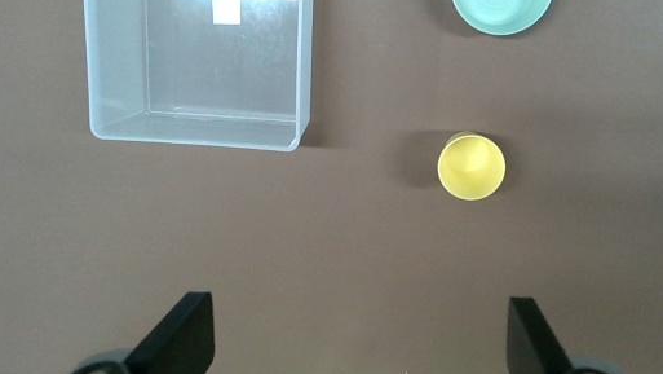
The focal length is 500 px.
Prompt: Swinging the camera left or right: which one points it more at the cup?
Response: Right

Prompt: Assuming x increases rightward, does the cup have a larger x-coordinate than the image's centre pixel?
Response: Yes

